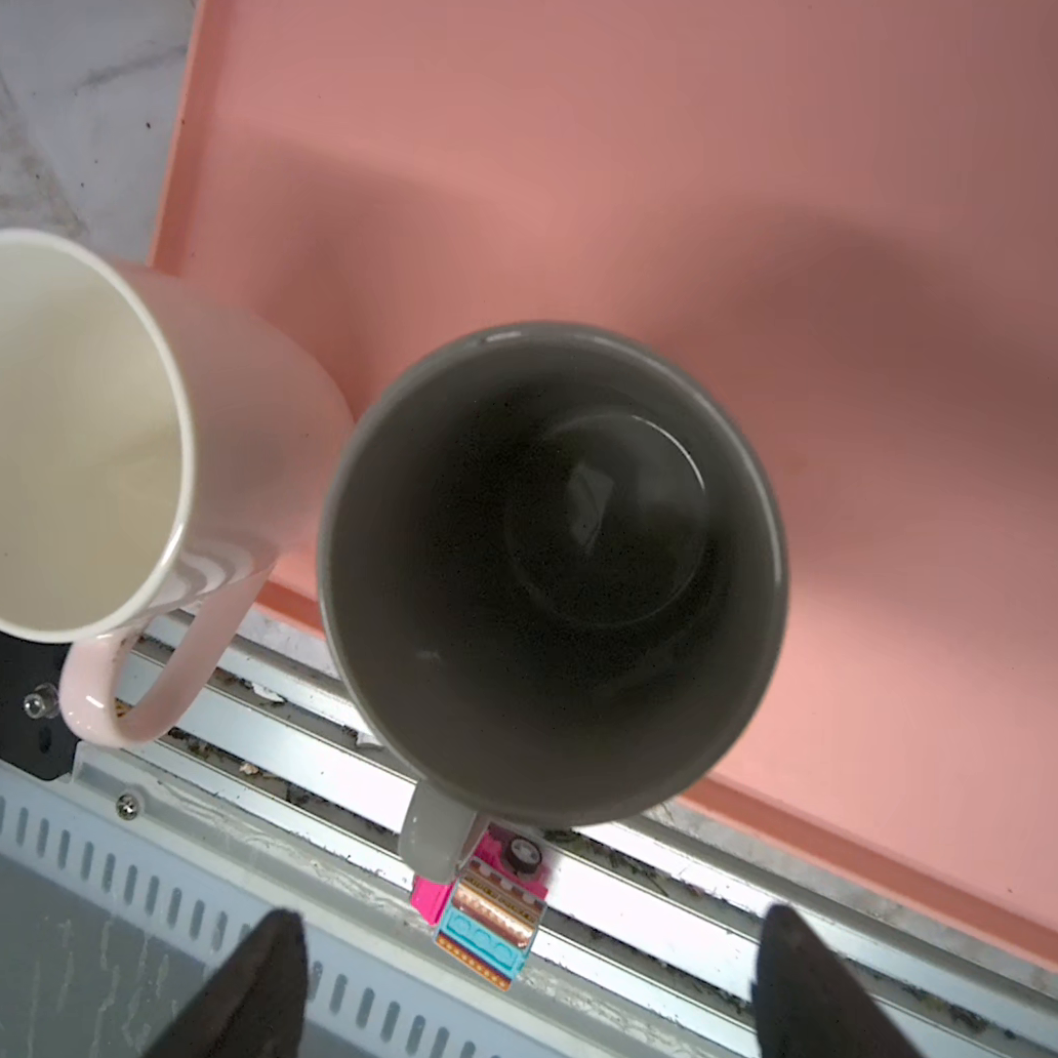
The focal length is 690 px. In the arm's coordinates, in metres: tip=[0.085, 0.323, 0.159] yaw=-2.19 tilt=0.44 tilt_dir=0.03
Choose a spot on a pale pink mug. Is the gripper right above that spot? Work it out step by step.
Pale pink mug: pixel (41, 432)
Where the gripper would land: (564, 845)
Error right in the image ≈ -0.150 m
Error up in the image ≈ 0.069 m
Image right, in the arm's axes = (cos(yaw), sin(yaw)) = (cos(-2.19), sin(-2.19)) = (-0.580, -0.814)
Image up, in the arm's axes = (-sin(yaw), cos(yaw)) = (0.814, -0.580)
Move = error right × image right + error up × image up = -0.150 × (-0.580, -0.814) + 0.069 × (0.814, -0.580) = (0.143, 0.082) m
Target = tip + move = (0.085, 0.323) + (0.143, 0.082) = (0.228, 0.405) m
Length of the move = √(0.143² + 0.082²) = 0.165 m
Lined up (within 0.02 m)? 0.165 ≥ 0.02, so no
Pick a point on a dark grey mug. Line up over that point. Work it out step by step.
Dark grey mug: pixel (552, 570)
Where the gripper would land: (564, 845)
Error right in the image ≈ -0.029 m
Error up in the image ≈ 0.029 m
Image right, in the arm's axes = (cos(yaw), sin(yaw)) = (cos(-2.19), sin(-2.19)) = (-0.580, -0.814)
Image up, in the arm's axes = (-sin(yaw), cos(yaw)) = (0.814, -0.580)
Move = error right × image right + error up × image up = -0.029 × (-0.580, -0.814) + 0.029 × (0.814, -0.580) = (0.040, 0.007) m
Target = tip + move = (0.085, 0.323) + (0.040, 0.007) = (0.125, 0.330) m
Length of the move = √(0.040² + 0.007²) = 0.041 m
Lined up before moving (within 0.02 m)? 0.041 ≥ 0.02, so no
